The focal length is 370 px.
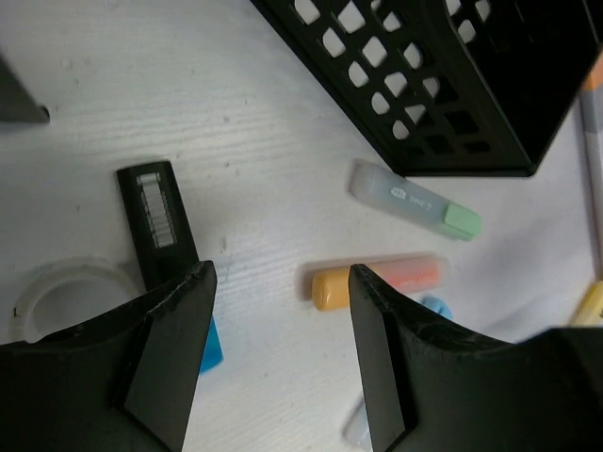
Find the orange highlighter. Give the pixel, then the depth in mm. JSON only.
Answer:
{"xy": [400, 277], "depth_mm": 242}

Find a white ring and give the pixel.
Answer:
(57,297)

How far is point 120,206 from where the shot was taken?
6.65 inches

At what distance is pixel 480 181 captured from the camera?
0.295 meters

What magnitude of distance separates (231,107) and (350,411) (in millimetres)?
213

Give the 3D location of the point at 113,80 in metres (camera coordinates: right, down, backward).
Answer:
(-0.080, -0.066, -0.162)

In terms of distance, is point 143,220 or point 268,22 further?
point 268,22

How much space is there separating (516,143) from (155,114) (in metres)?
0.166

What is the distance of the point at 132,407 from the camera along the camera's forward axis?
7.5 centimetres

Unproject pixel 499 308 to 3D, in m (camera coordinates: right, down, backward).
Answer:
(0.185, 0.071, -0.330)

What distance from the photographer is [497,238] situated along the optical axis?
31.6 centimetres

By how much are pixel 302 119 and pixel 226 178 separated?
0.057 m

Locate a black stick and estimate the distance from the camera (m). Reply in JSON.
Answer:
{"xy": [158, 221], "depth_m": 0.165}

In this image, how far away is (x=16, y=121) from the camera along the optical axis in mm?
145

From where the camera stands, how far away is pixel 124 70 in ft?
0.536

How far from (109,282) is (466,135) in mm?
178

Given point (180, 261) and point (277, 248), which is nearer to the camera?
point (180, 261)

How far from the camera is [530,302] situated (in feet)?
1.164

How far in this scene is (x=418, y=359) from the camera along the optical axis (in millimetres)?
66

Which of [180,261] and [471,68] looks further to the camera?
[180,261]
